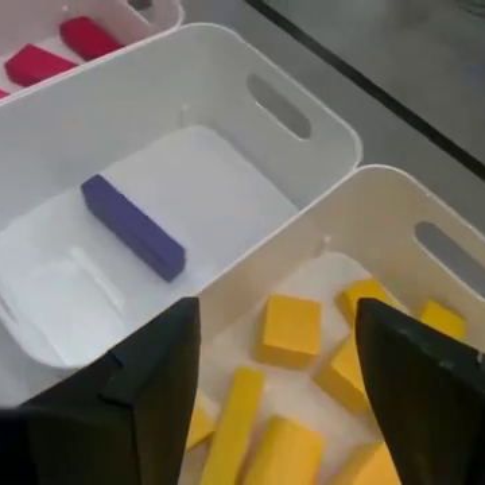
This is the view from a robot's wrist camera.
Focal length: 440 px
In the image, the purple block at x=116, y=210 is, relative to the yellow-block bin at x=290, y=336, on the left.
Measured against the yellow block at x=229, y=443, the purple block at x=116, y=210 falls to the left in the image.
